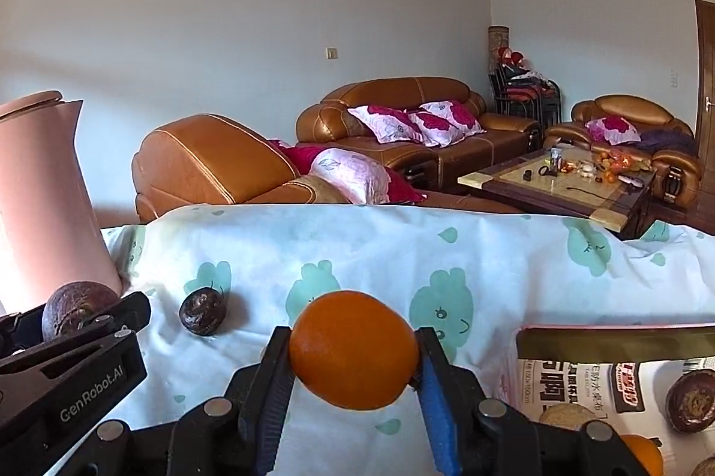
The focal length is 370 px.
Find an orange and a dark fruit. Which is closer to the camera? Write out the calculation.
Orange: pixel (354, 352), depth ≈ 9.9 cm
Dark fruit: pixel (204, 306), depth ≈ 26.3 cm
Comparison: 9.9 < 26.3
Closer: orange
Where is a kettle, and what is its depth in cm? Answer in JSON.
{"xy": [41, 174], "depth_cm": 22.3}
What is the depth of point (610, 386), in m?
0.174
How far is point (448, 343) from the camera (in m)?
0.237
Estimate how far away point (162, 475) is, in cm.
6.0
